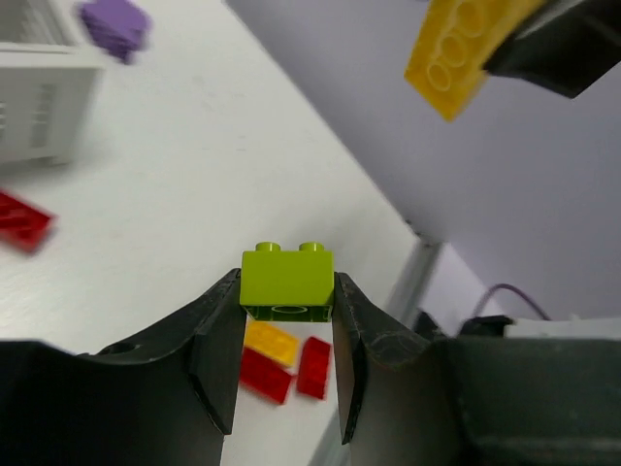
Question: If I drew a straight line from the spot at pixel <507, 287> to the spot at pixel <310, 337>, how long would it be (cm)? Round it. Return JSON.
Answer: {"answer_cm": 47}

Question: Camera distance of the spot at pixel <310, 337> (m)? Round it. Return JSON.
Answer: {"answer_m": 0.44}

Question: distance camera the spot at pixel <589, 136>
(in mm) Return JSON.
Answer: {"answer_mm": 523}

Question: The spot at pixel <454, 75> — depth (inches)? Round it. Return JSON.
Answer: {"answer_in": 6}

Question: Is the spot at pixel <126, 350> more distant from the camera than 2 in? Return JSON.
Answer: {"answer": true}

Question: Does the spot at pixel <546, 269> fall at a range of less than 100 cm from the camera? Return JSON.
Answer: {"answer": true}

